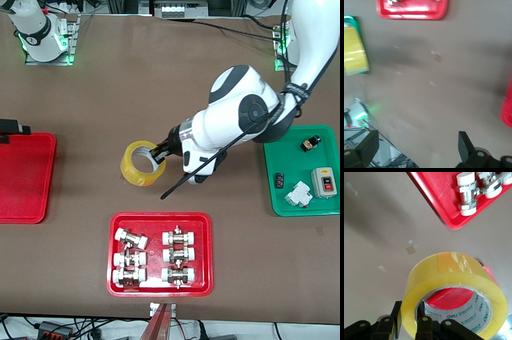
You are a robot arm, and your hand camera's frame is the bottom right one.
<question>What's the range from the camera to the tape at (452,273)?</question>
<answer>approximately 0.121 m</answer>
<question>Is the spot at (478,305) more in the foreground than the spot at (423,269)?</question>
<answer>no</answer>
<question>The spot at (465,224) and the spot at (419,270): which is further from the camera?</question>
<answer>the spot at (465,224)</answer>
<question>So how far away from us is the spot at (407,205) in this picture?</question>
<answer>approximately 0.355 m</answer>
<question>How far off is the spot at (468,262) from whoever took this picture?</question>
<answer>approximately 0.141 m</answer>
<question>what depth is the spot at (450,231) at</question>
<answer>approximately 0.452 m</answer>
